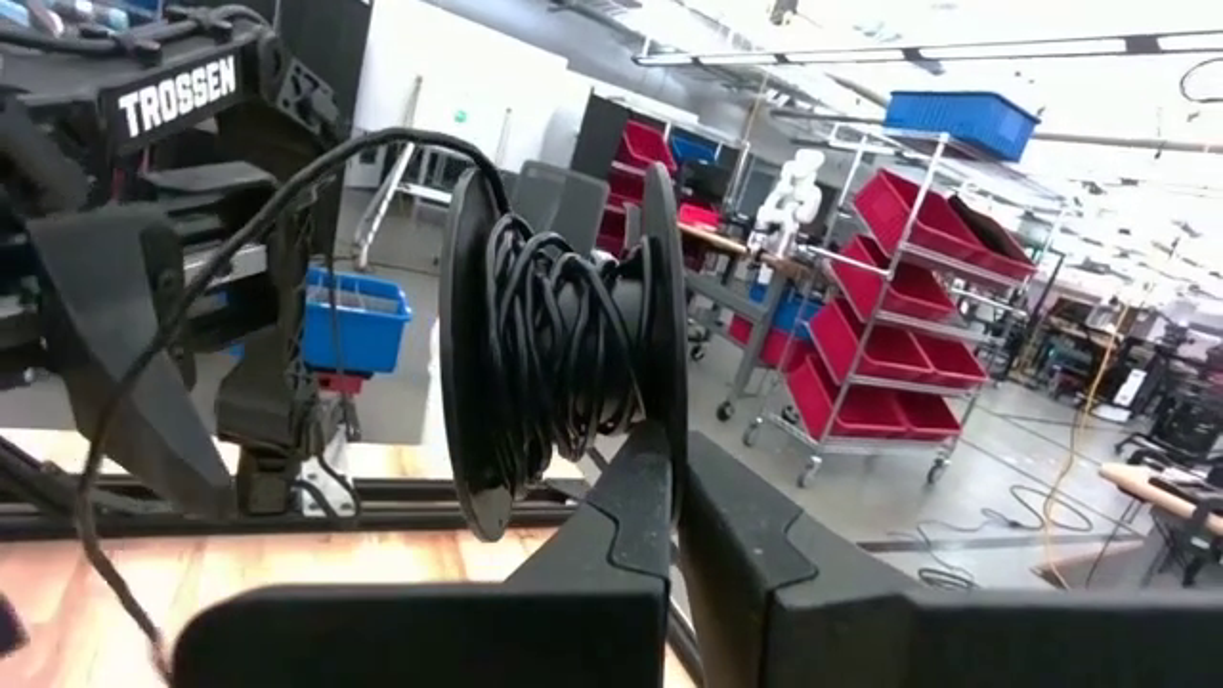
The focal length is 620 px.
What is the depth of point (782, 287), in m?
3.437
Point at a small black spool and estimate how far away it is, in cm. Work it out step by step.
Location: (643, 375)
Edges: (442, 356), (685, 349)
Span in pixels = sqrt((685 - 442)^2 + (356 - 349)^2) = 243 px
True span: about 4.1 cm
Distance from the camera = focal length * true span / span in pixels = 620 * 4.1 / 243 = 10.5 cm
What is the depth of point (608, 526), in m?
0.069
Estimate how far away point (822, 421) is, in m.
3.029
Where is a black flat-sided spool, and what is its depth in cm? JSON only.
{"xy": [486, 497], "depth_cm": 11.3}
